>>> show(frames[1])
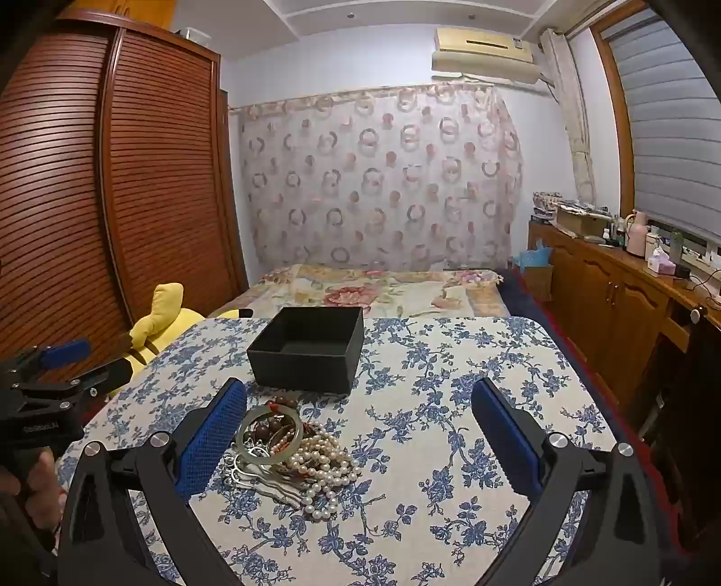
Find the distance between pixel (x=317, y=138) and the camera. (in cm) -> ~191.6 cm
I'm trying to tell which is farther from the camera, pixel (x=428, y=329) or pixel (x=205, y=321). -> pixel (x=205, y=321)
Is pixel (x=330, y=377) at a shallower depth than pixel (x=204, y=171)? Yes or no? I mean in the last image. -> yes
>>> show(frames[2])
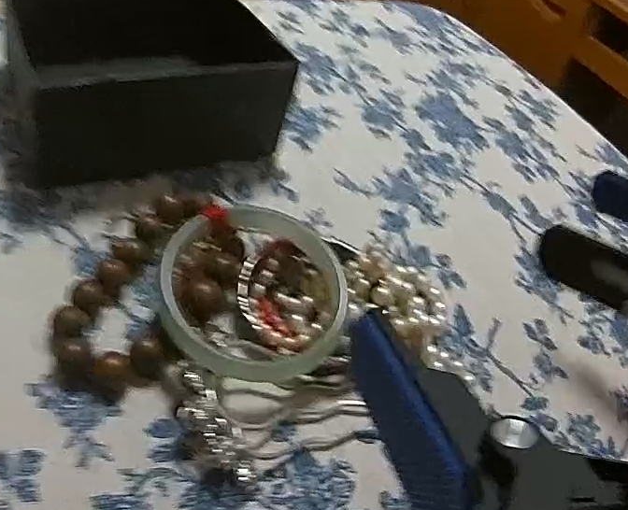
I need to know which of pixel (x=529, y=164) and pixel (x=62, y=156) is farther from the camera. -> pixel (x=529, y=164)
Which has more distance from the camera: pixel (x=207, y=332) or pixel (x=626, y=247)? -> pixel (x=626, y=247)
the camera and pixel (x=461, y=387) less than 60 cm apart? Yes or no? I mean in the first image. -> yes
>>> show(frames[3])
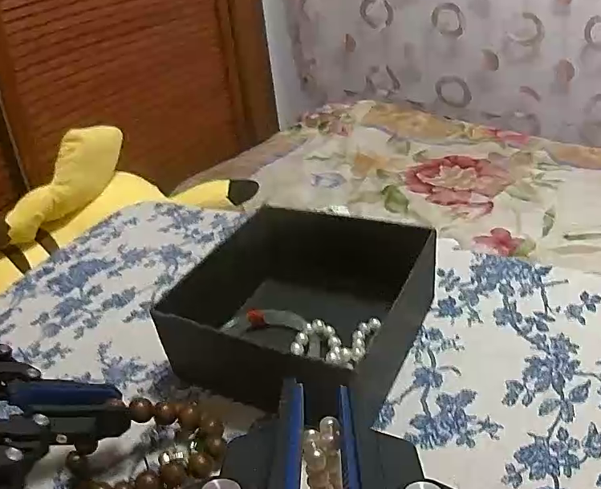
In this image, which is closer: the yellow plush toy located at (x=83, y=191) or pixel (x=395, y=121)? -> the yellow plush toy located at (x=83, y=191)
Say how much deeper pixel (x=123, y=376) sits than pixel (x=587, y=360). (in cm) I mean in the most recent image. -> ~5.0 cm
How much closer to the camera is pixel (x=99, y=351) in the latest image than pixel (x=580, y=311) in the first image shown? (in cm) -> 91.5 cm
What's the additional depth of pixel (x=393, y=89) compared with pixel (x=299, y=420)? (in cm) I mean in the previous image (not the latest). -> ~19.2 cm
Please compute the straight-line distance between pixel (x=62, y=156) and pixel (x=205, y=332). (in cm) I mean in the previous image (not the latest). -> ~9.8 cm
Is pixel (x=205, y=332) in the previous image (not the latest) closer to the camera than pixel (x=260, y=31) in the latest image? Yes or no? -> yes
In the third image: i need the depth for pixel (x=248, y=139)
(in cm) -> ~151.3 cm
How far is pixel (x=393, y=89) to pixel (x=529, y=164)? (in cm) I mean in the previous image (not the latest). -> ~11.0 cm
